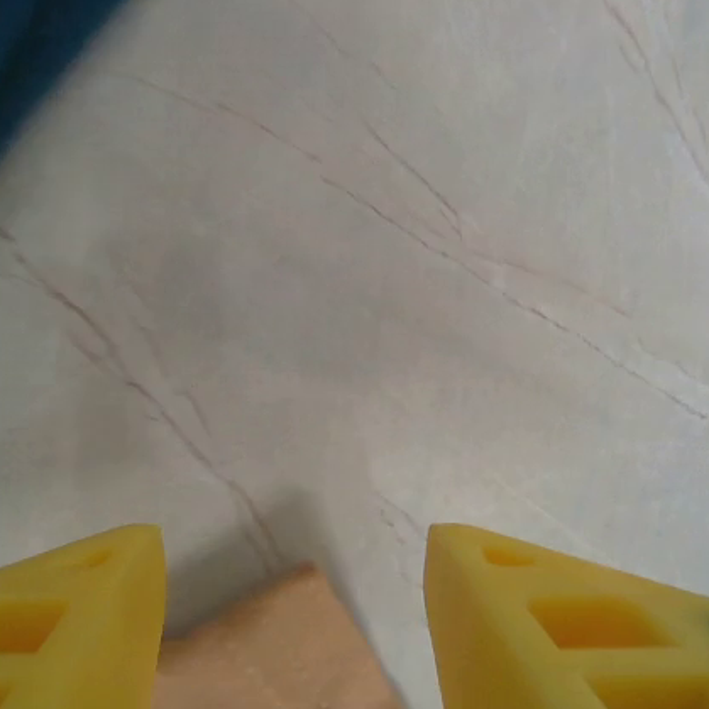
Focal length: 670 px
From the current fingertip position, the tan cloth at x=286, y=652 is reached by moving 0.1 centimeters left, 3.1 centimeters down and 0.8 centimeters forward.
